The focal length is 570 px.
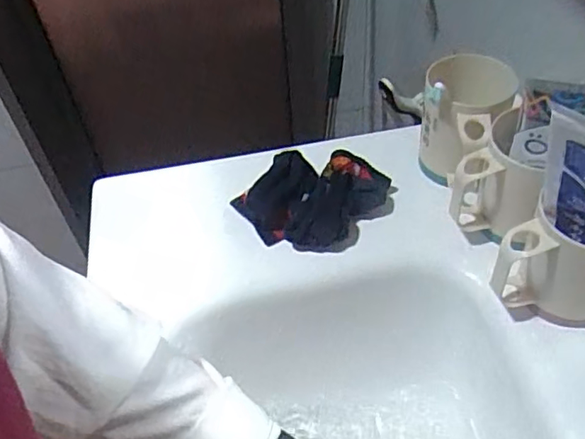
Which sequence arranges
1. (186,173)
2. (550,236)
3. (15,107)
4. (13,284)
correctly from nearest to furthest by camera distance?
(13,284) → (550,236) → (186,173) → (15,107)

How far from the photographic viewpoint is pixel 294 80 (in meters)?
1.329

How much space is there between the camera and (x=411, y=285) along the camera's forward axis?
0.514 m

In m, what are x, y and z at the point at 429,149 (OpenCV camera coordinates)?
(0.131, -0.067, 0.542)

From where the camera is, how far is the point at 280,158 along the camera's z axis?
0.569m

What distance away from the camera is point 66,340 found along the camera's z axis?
0.936 ft

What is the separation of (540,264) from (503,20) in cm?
54.9

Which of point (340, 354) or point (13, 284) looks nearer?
point (13, 284)

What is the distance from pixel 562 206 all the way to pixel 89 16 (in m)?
1.247

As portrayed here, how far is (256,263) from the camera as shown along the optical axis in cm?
51.7

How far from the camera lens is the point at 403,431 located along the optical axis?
531 millimetres

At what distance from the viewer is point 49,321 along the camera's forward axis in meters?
0.282

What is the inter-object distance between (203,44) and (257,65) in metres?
0.142

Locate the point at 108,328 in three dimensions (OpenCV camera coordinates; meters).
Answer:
(-0.099, 0.059, 0.306)

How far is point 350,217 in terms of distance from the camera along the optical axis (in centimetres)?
52.9

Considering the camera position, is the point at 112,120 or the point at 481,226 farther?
the point at 112,120

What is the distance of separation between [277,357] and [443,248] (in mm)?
185

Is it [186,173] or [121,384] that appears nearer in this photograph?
[121,384]

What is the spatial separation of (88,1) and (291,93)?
0.511 metres

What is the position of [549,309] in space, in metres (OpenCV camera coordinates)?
(0.198, 0.070, 0.438)

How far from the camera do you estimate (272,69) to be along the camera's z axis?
4.383 feet

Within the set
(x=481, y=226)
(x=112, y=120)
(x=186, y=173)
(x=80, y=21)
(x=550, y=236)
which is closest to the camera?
(x=550, y=236)

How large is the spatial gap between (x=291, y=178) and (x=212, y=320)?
0.152 metres
